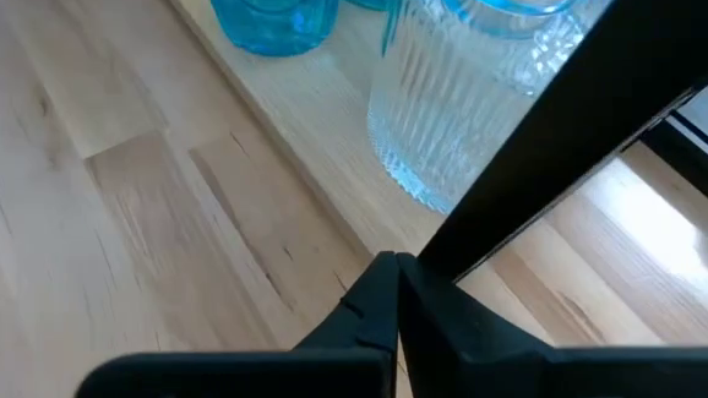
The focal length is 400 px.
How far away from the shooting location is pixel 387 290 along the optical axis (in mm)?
79

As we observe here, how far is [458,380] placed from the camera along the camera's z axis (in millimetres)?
60

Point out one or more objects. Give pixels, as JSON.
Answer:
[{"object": "ribbed clear vase", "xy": [457, 125]}]

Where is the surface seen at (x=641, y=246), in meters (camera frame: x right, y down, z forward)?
(0.150, 0.025, 0.202)

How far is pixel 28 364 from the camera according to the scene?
154mm

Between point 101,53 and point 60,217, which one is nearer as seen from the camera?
point 60,217

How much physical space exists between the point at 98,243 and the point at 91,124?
6.9 centimetres

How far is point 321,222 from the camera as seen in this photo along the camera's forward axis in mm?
195

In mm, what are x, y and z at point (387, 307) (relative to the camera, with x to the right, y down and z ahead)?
(6, 20, 71)

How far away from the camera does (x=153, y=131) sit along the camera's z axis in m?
0.210

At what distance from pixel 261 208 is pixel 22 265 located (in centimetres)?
10.1

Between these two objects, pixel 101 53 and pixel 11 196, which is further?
pixel 101 53

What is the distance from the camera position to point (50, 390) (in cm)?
15.0

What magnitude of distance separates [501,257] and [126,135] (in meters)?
0.199

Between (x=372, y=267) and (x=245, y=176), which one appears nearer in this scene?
(x=372, y=267)

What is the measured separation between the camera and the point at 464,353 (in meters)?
0.058

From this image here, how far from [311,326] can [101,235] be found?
4.06 inches

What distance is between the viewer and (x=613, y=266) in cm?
19.5
